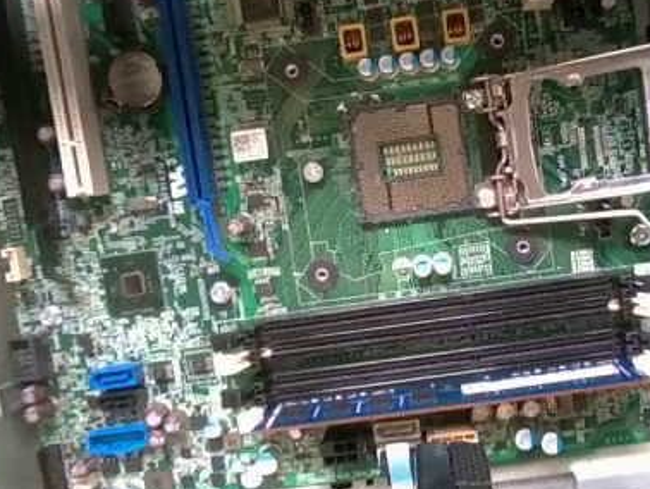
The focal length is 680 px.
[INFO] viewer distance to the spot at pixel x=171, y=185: 26.0 cm.
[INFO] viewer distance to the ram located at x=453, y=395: 23.0 cm.
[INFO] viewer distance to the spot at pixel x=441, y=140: 24.5 cm.
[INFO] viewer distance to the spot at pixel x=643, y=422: 24.4 cm.
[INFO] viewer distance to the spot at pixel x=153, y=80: 25.3 cm.
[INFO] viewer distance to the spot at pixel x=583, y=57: 23.7 cm.
